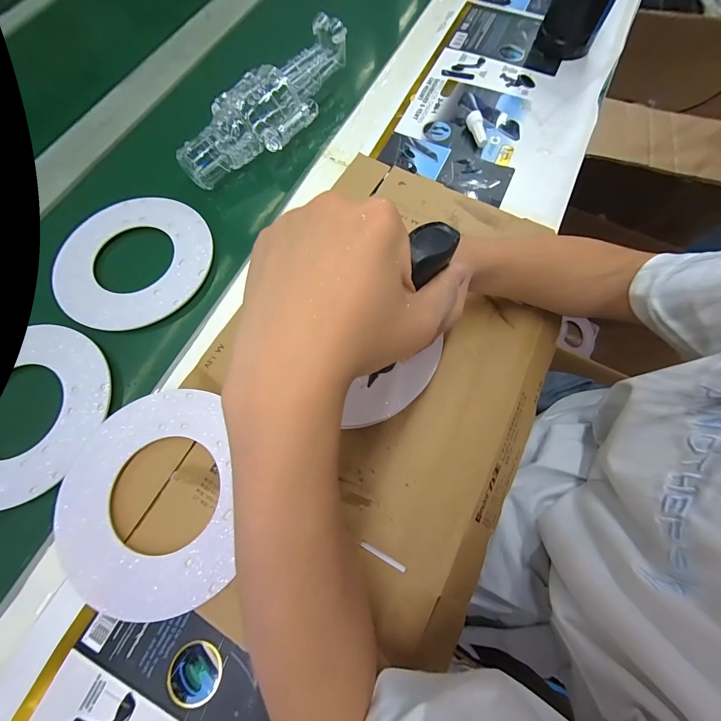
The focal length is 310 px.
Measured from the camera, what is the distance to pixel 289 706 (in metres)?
0.163

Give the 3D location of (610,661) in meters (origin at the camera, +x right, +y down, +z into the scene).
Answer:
(0.155, 0.186, 0.190)

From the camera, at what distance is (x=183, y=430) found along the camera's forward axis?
303mm

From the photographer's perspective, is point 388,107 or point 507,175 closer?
point 507,175

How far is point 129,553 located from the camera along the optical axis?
0.889 ft

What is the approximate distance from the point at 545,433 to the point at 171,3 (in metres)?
1.013

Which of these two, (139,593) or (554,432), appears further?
(554,432)

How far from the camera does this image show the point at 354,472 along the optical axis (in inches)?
11.93

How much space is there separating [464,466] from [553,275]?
20.7 centimetres

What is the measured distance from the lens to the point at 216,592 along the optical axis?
0.262 m

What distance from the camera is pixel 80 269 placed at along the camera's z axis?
1.217 ft

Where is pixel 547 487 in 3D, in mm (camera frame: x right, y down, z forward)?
(210, 142, 344)

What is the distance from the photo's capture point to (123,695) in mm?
248

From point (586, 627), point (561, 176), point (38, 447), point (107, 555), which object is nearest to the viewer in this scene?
point (586, 627)

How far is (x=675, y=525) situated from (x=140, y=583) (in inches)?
16.20

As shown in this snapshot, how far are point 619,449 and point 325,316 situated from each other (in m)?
0.308

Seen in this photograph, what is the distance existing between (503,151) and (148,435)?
22.58 inches

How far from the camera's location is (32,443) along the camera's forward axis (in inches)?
12.24

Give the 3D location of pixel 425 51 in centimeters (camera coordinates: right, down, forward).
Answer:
(10.8, -51.6, 51.1)

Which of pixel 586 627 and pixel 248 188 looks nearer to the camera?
pixel 586 627

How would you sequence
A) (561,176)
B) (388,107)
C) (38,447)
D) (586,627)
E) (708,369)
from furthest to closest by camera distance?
1. (388,107)
2. (561,176)
3. (38,447)
4. (708,369)
5. (586,627)

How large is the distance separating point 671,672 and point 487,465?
0.532 ft

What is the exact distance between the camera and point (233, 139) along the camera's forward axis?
15.93 inches
